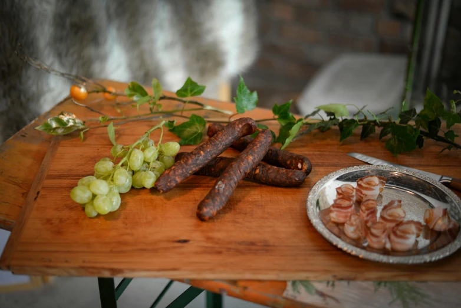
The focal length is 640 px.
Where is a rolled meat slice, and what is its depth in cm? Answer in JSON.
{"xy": [405, 235], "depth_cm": 74.5}
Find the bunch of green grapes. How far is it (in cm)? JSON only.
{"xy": [123, 174], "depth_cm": 83.8}
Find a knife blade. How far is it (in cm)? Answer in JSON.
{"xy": [388, 163], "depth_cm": 92.3}
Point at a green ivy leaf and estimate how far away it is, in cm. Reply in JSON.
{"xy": [61, 124], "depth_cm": 99.2}
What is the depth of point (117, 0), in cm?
140.8
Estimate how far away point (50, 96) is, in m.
1.277
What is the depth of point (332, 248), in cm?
77.3
